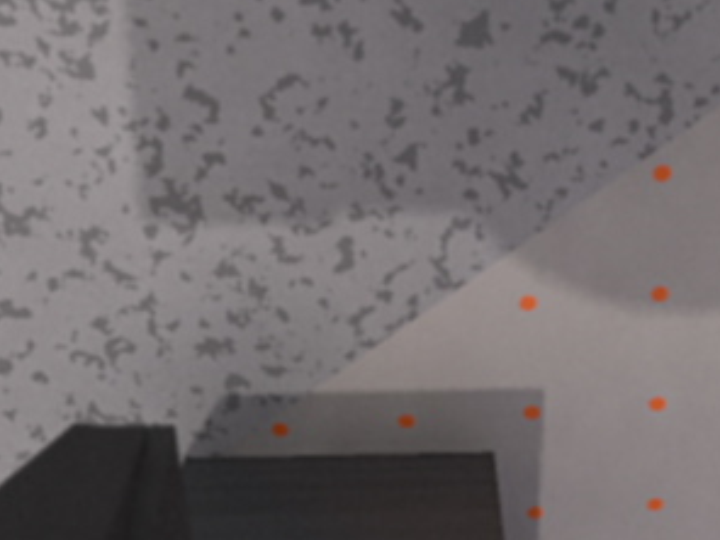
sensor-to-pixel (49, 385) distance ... 19 cm
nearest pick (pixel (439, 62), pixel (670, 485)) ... pixel (439, 62)
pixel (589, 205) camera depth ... 18 cm
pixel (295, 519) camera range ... 18 cm
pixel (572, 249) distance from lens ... 18 cm
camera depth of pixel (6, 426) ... 20 cm
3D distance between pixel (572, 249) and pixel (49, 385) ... 7 cm
